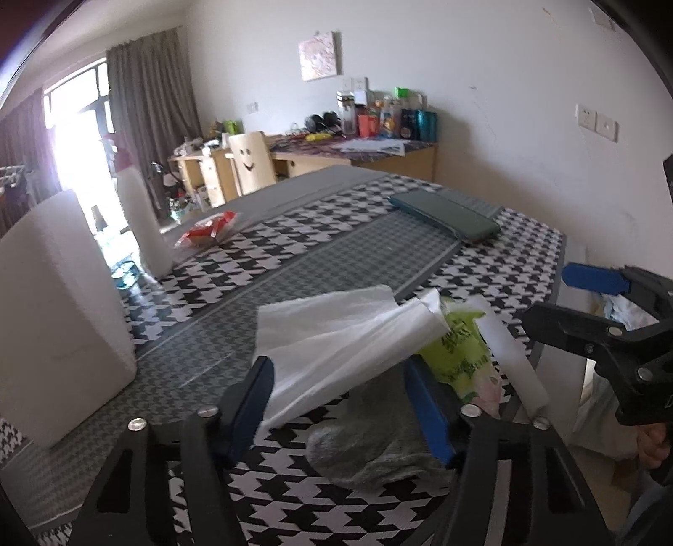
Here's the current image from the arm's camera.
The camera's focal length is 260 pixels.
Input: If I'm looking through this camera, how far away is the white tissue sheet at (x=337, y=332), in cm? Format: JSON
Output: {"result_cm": 15.8}
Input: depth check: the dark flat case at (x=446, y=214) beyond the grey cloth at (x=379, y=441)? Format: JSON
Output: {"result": true}
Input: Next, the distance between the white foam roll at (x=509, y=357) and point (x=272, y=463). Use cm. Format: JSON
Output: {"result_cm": 16.3}
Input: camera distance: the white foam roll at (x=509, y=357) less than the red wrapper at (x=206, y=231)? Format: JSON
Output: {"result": true}
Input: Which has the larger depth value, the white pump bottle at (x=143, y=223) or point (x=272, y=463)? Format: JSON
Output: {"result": "white pump bottle at (x=143, y=223)"}
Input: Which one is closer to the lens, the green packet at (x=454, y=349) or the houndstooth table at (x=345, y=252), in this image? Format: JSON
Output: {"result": "green packet"}
